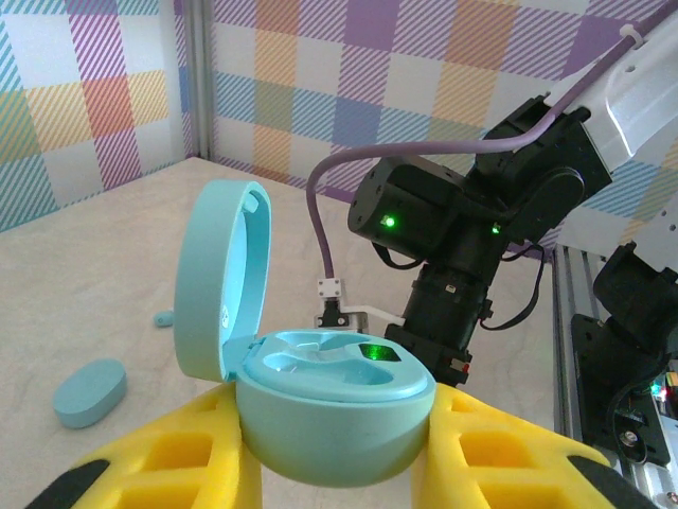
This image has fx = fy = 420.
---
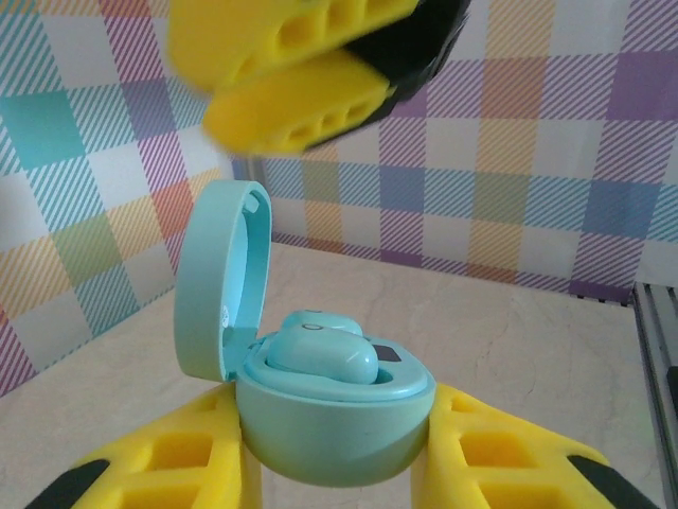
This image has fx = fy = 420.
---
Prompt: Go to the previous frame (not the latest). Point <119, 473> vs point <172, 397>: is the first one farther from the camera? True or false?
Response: false

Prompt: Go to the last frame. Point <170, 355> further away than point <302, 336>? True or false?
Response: true

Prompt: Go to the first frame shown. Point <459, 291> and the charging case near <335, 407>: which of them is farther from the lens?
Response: Point <459, 291>, by depth.

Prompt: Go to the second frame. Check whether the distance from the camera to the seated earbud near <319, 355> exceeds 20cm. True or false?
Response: false

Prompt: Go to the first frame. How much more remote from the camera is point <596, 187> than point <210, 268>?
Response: About 21.4cm.

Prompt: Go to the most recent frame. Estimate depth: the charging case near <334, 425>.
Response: The depth is 6.4cm.

